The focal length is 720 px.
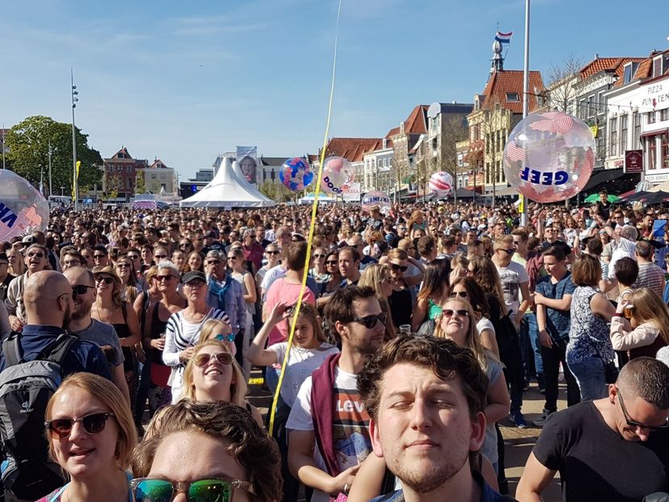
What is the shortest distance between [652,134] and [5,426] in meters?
40.2

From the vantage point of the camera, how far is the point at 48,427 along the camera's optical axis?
2.50 meters

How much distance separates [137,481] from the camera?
6.71 feet

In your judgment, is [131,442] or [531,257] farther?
[531,257]

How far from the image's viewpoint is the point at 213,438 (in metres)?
2.03

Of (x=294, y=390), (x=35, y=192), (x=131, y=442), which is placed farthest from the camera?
(x=35, y=192)

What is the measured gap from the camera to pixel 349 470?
9.29ft

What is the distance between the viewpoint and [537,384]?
8.33 meters

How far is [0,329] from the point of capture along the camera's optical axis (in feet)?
17.7

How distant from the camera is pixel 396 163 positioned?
69.4 m

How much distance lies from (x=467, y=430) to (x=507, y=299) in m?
5.71

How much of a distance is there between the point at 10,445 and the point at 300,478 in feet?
4.05

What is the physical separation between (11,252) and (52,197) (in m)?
54.1

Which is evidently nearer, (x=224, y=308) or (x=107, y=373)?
(x=107, y=373)

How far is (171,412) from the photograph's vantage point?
2.14 m

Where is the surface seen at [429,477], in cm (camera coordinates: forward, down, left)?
(163, 51, -22)

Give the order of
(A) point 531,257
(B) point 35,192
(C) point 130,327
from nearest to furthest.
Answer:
(C) point 130,327
(A) point 531,257
(B) point 35,192

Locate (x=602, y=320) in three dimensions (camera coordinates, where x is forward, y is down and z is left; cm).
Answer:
(565, 54, -211)

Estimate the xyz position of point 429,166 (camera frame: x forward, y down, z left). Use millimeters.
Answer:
(67158, -7885, -8909)

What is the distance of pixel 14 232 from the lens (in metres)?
10.8

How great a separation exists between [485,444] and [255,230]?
9.91 metres

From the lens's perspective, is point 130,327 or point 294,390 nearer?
point 294,390

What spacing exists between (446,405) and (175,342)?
3.72 meters
